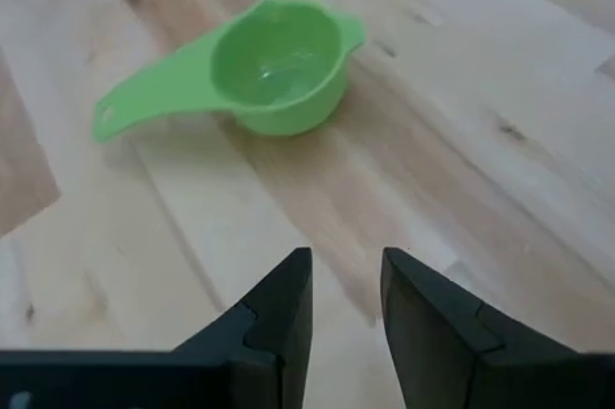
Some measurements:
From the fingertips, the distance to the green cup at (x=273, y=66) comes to 14 centimeters.
